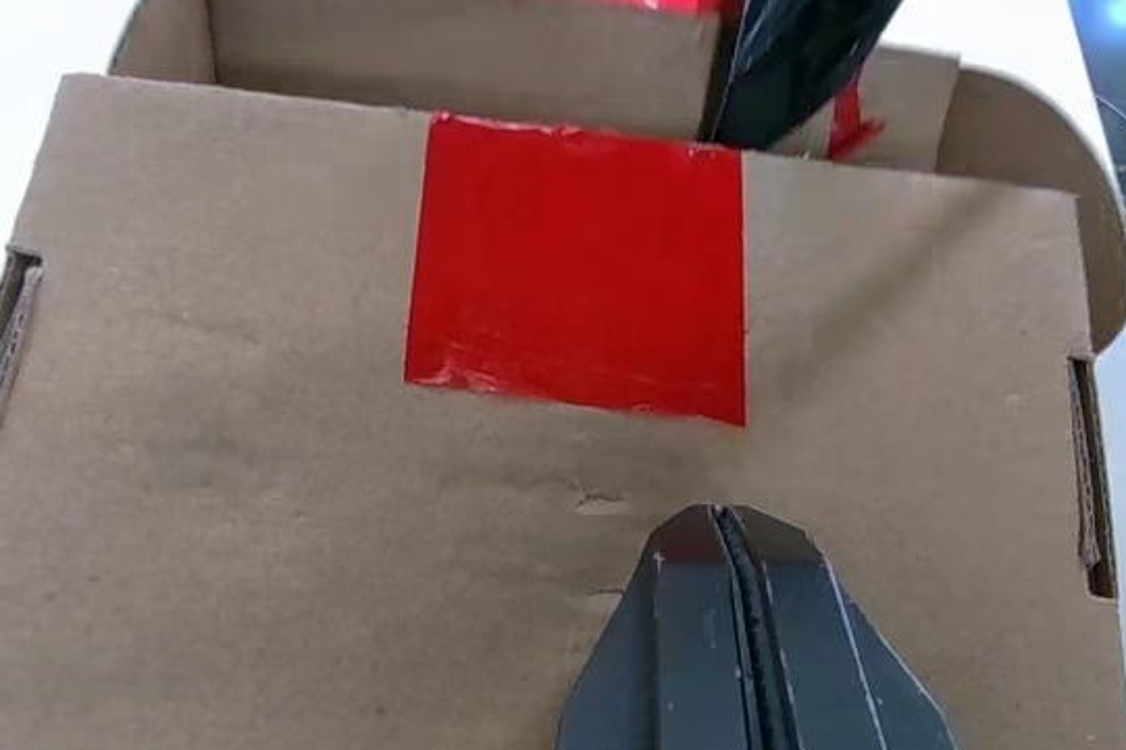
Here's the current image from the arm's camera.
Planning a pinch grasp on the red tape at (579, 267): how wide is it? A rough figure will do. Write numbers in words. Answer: Five centimetres
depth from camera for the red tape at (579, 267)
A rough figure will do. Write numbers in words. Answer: Twelve centimetres
